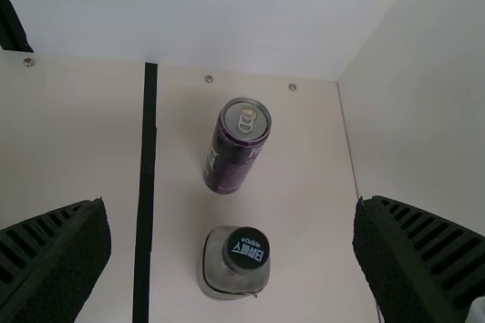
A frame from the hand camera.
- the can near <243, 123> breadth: 5.3 centimetres
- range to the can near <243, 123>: 37.4 centimetres
